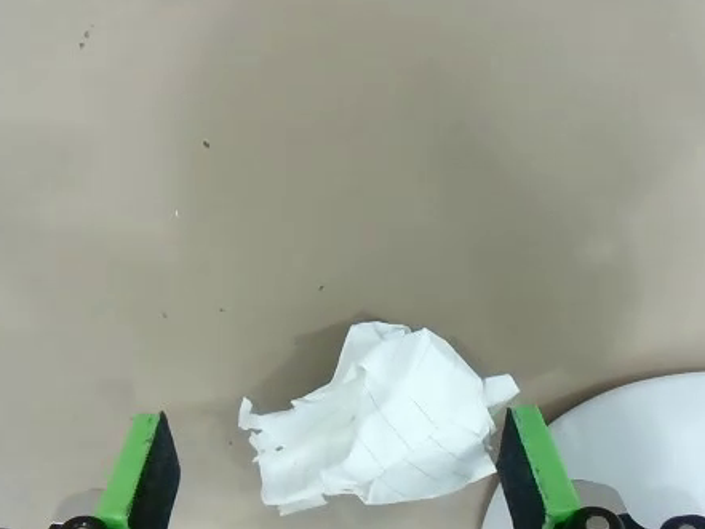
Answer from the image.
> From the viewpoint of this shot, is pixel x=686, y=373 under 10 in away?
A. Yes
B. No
A. Yes
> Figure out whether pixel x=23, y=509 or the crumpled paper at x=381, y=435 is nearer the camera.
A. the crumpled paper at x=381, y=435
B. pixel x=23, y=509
A. the crumpled paper at x=381, y=435
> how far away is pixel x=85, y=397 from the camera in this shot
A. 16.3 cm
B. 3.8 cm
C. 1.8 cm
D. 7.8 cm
A. 16.3 cm
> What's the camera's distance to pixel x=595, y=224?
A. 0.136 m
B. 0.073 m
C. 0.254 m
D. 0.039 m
A. 0.136 m
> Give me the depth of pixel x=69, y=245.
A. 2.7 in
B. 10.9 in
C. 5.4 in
C. 5.4 in
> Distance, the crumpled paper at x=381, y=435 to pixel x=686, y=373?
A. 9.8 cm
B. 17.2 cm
A. 9.8 cm
